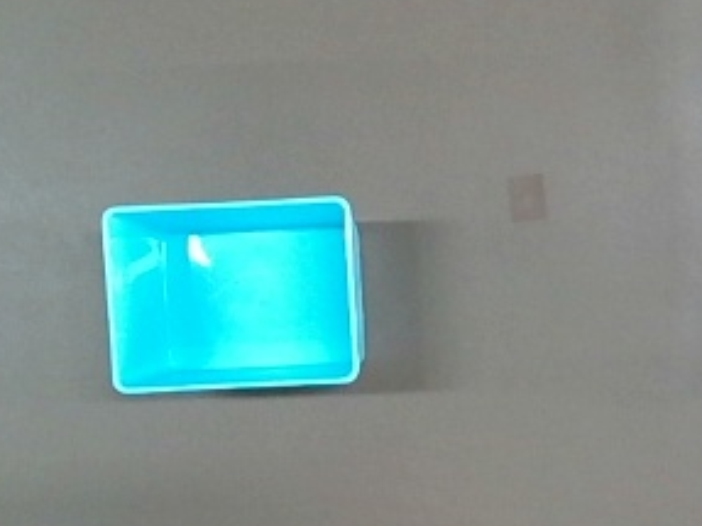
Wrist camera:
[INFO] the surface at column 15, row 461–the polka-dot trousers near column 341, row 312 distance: Not in frame.
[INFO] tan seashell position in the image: No tan seashell visible.
